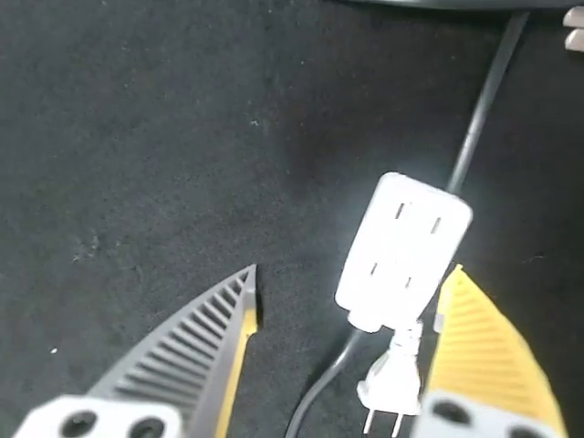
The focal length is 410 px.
Question: Which is closer: the white outlet socket at x=401, y=246, the loose two-prong plug at x=387, y=394?
Answer: the white outlet socket

Question: depth from camera for the point at x=171, y=298
No need to be exact.
Answer: 167 mm

Question: camera to the black bench at x=137, y=137 distance pls
No need to be exact.
Answer: 147 mm

Question: 330 mm: is the point at x=324, y=103 farther than that from the camera?
Answer: no

Question: For this image, is the camera closer to the point at x=474, y=253 or not, when compared with the point at x=453, y=385?
Answer: no

Question: The point at x=580, y=66 is less than 60 mm from camera, true?
Answer: no

Question: Give me the range from the camera to the point at x=193, y=77. No need to be exact.
Answer: 139 mm

Question: Using depth, how far is the loose two-prong plug at x=387, y=394 from the white outlet socket at x=401, y=246? No need to be exact.
Answer: 68 mm

